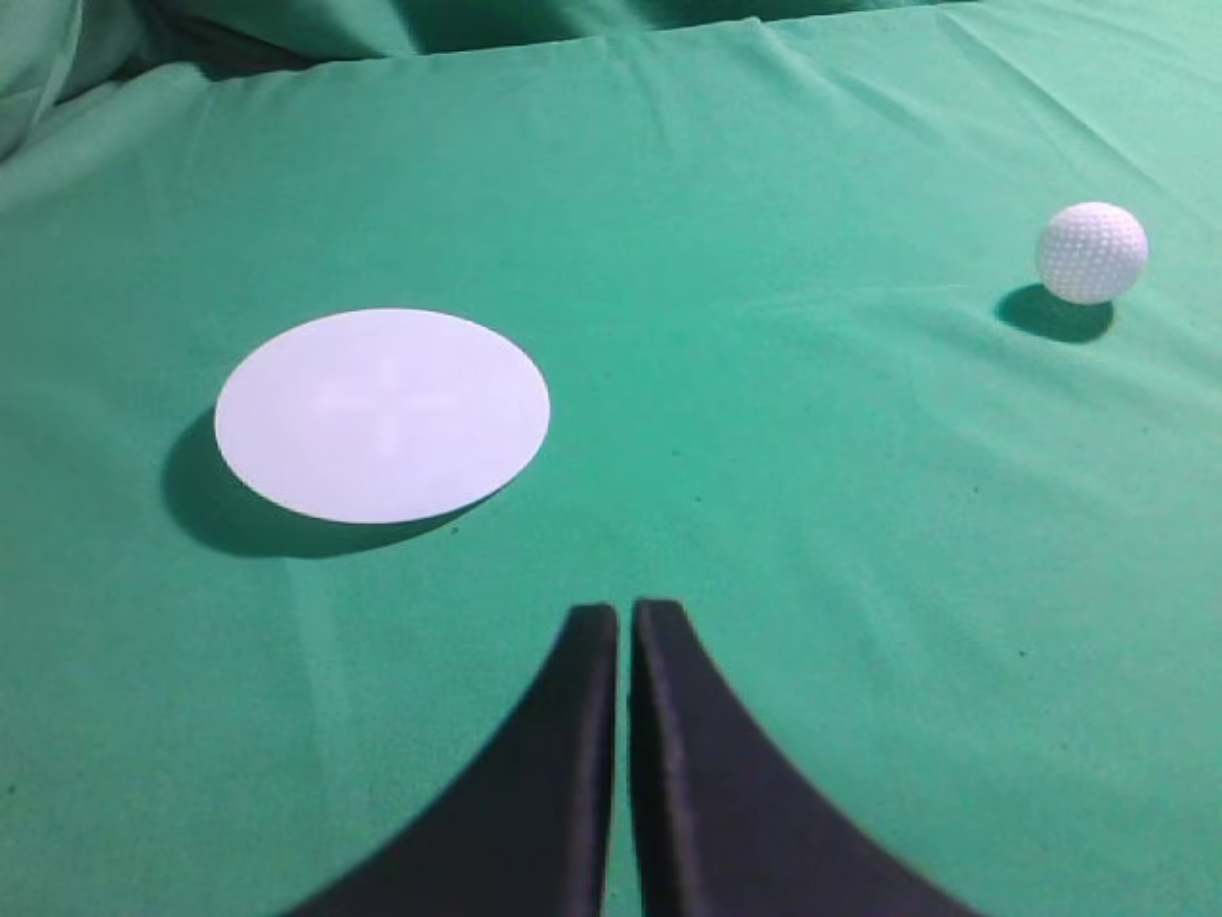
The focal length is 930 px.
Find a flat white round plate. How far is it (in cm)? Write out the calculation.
Location: (380, 413)
Edge pixels: (214, 415), (548, 415)
Span in pixels = 548 - 214 = 334 px
Actual span ≈ 10.9 cm
Distance from the camera = focal length × actual span / span in pixels = 930 × 10.9 / 334 = 30.4 cm
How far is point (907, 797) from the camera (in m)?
0.22
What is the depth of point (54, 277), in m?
0.40
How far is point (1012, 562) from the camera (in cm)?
26.8
